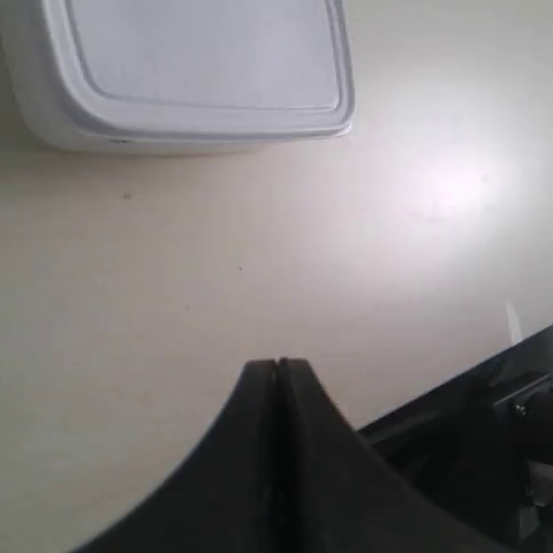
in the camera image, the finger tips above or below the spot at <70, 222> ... below
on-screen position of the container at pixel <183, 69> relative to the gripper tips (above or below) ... above
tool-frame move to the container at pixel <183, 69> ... 4 centimetres to the left / 6 centimetres up / 18 centimetres forward
